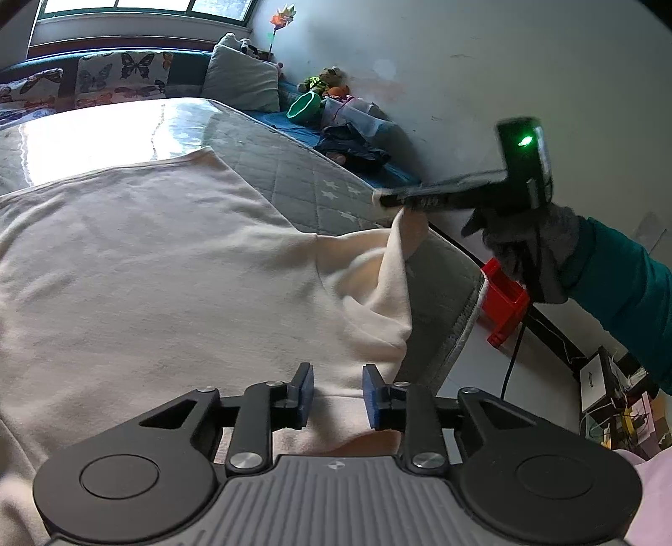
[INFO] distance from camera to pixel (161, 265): 0.186 meters
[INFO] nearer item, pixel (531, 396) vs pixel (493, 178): pixel (493, 178)
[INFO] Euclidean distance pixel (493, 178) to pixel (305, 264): 0.179 meters
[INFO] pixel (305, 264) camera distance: 0.237 meters
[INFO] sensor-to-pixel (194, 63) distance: 1.440 meters
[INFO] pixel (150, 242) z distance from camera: 0.197 meters
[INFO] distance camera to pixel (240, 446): 0.067 meters
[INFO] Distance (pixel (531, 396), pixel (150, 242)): 1.802 meters
